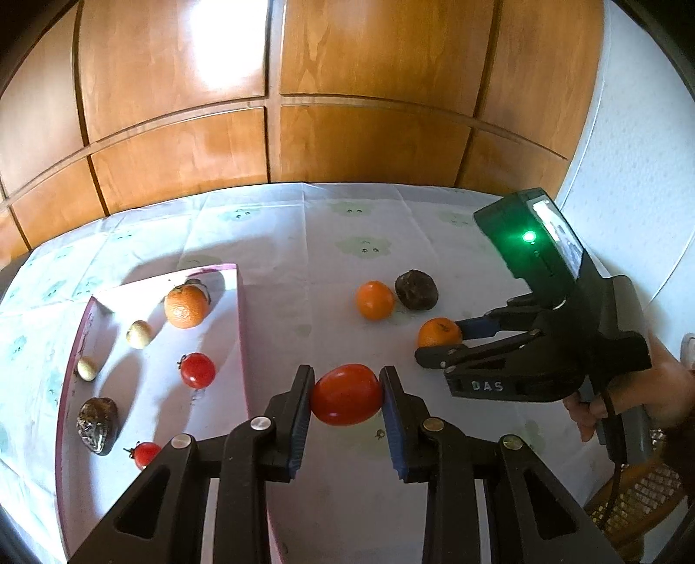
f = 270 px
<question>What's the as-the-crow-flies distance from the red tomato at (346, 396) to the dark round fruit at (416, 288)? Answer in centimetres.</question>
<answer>The distance is about 18.2 centimetres.</answer>
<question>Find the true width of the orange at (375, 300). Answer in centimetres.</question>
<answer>Maybe 3.4 centimetres.</answer>
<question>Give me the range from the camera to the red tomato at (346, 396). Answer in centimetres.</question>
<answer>I'd estimate 9.9 centimetres.</answer>
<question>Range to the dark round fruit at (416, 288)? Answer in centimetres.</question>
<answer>Approximately 25.9 centimetres.</answer>
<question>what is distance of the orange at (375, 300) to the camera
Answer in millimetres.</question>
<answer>Maybe 239 millimetres.</answer>
